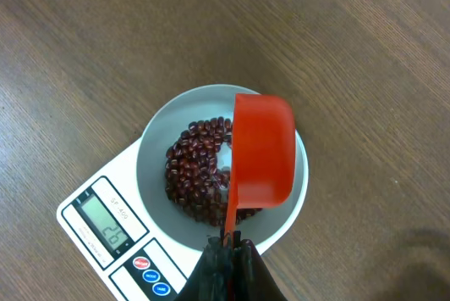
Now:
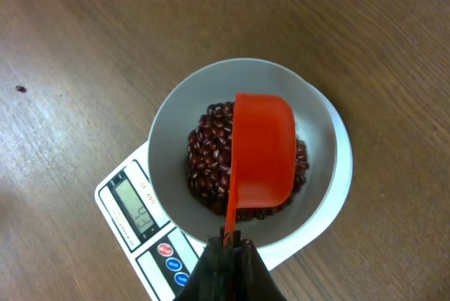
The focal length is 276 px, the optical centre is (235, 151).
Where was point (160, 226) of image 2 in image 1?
[135, 240]
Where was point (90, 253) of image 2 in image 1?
[50, 277]
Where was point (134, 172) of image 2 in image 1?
[104, 188]
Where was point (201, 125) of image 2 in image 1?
[179, 142]
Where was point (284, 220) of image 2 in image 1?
[261, 224]
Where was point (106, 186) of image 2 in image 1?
[70, 204]
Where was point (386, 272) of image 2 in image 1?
[335, 258]
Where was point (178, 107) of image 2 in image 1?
[161, 126]
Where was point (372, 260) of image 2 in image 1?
[324, 250]
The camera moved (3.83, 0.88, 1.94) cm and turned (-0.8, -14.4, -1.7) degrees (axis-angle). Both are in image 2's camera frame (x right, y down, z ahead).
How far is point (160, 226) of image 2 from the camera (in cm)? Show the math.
In image 1: (135, 240)
Lens distortion: small
Without the rotation = (135, 240) rotated by (0.8, 14.4, 1.7) degrees = (206, 229)
Disparity in x = 206 - 160 = 46 px
Pixels from centre = 206 - 235 = -29 px
Depth = (focal length * move right - pixels from centre * move ahead) / disparity = (276 * 3.83 - (-29) * 1.94) / 46 = (1057.08 - (-56.26)) / 46 = 1113.34 / 46 = 24.2 cm
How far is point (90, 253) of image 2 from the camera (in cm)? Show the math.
In image 1: (50, 277)
Lens distortion: small
Without the rotation = (50, 277) rotated by (0.8, 14.4, 1.7) degrees = (135, 254)
Disparity in x = 135 - 90 = 45 px
Pixels from centre = 135 - 235 = -100 px
Depth = (focal length * move right - pixels from centre * move ahead) / disparity = (276 * 3.83 - (-100) * 1.94) / 45 = (1057.08 - (-194)) / 45 = 1251.08 / 45 = 27.8 cm
